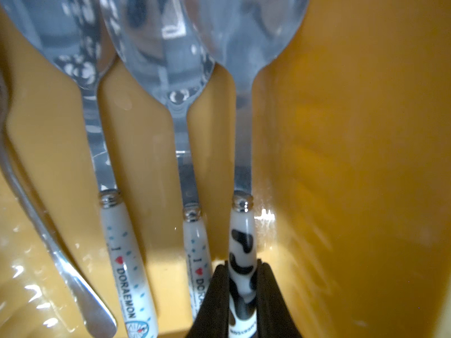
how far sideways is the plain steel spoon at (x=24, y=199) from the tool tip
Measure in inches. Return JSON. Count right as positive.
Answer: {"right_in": -3.7}
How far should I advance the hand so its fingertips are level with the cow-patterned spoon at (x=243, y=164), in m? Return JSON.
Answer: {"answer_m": 0.005}
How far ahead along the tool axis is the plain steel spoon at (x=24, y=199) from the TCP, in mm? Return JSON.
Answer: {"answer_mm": 5}
